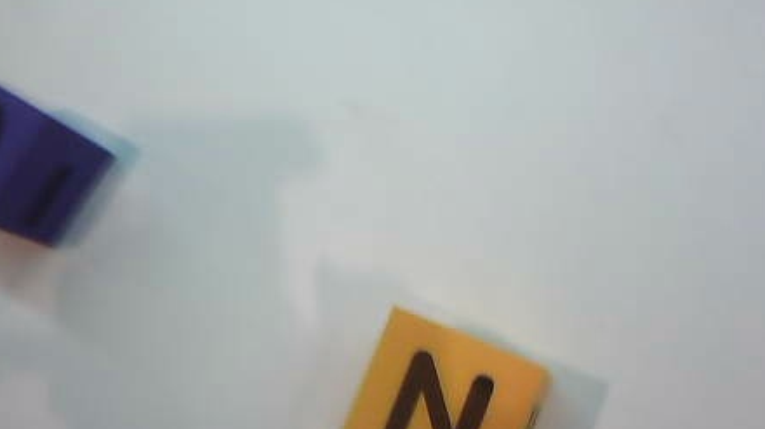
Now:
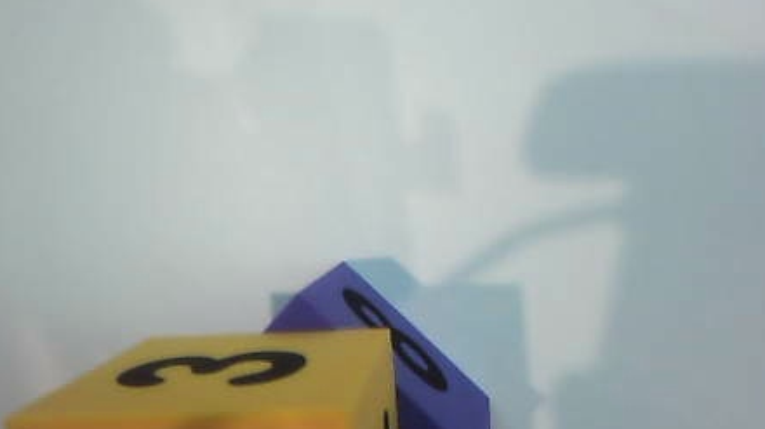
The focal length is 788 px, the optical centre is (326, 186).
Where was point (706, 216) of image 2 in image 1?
[222, 41]
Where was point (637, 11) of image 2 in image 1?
out of view
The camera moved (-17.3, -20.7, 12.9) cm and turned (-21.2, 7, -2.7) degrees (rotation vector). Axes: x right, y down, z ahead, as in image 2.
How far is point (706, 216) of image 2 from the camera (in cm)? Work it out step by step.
Same point in image 1: (222, 41)
Lens distortion: small
Corrected for the turn = (222, 41) rotated by (21.2, -7, 2.7) degrees = (112, -317)
Disparity in x = 112 - 706 = -594 px
Pixels from centre = 112 - 326 = -214 px
Depth = (focal length * move right - pixels from centre * move ahead) / disparity = (788 * (-17.3) - (-214) * 12.9) / (-594) = (-13632.4 - (-2760.6)) / (-594) = -10871.8 / (-594) = 18.3 cm
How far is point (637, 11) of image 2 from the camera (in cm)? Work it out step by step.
Same point in image 1: out of view, so can't triangulate
Depth by eye ~ 18.4 cm
